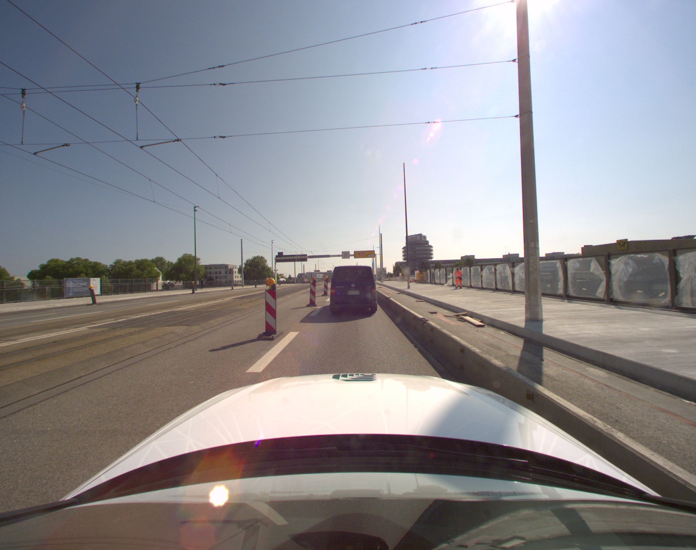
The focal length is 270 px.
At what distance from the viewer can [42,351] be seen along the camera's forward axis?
5215 mm

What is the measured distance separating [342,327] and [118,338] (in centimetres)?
546

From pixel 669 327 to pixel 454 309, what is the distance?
626 cm

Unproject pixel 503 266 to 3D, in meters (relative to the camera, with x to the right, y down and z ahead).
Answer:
(10.02, -0.54, 17.13)

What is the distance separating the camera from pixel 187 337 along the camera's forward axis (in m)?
6.70

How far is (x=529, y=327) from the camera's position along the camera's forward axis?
6.61 metres

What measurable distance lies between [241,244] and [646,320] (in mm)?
56682

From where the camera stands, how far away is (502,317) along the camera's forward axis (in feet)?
26.7

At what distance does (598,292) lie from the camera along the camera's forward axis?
407 inches

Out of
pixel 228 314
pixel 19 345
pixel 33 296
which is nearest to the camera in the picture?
pixel 19 345

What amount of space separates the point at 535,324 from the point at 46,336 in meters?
12.2

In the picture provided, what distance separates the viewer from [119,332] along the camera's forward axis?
695cm

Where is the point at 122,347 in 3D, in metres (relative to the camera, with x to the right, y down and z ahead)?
(-4.42, 1.40, 5.28)

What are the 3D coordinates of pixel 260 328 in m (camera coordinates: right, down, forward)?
(-2.56, 1.53, 7.83)

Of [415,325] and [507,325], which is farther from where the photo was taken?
[507,325]

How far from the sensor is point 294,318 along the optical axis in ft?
31.7

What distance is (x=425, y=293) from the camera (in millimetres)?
18320

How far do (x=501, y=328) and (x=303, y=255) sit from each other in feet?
233

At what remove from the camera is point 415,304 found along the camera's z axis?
532 inches

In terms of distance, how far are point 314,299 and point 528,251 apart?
12182mm

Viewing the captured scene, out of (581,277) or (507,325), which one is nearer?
(507,325)

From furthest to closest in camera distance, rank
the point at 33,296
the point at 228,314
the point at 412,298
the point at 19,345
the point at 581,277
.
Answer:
the point at 33,296 → the point at 412,298 → the point at 581,277 → the point at 228,314 → the point at 19,345

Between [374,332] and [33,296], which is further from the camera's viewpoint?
[33,296]
